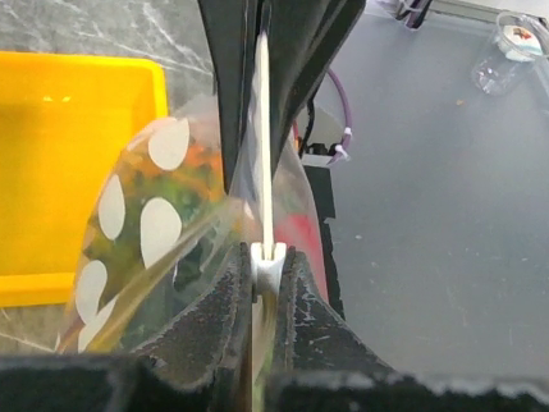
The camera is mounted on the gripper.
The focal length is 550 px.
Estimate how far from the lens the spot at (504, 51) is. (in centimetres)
Its depth is about 82.9 cm.
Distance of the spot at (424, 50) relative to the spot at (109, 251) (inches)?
26.8 in
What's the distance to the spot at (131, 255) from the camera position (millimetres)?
The depth is 222 mm.
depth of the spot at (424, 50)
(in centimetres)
It's about 79.7 cm away.
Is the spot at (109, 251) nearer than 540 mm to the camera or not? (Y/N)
Y
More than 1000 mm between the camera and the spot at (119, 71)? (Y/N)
N
